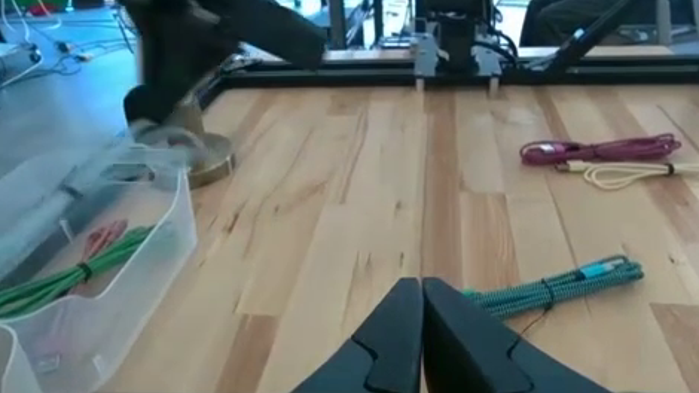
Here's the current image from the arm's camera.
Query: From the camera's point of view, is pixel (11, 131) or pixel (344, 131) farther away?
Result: Pixel (11, 131).
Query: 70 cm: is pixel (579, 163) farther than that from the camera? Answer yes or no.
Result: No.
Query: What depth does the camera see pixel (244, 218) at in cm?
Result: 46.6 cm.
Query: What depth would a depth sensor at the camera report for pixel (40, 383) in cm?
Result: 28.1 cm.
